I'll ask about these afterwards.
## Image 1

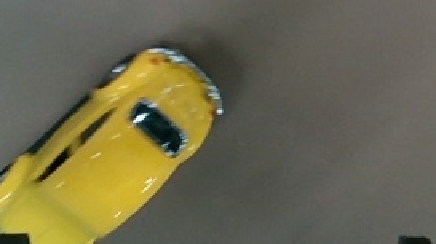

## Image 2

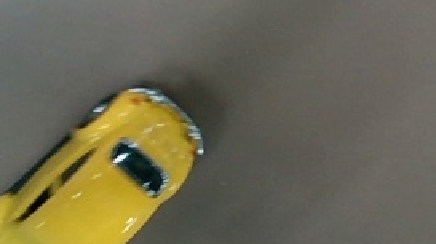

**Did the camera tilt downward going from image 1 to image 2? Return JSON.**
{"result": "no"}

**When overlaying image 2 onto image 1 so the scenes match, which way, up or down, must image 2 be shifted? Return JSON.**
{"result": "up"}

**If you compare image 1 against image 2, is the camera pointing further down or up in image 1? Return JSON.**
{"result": "down"}

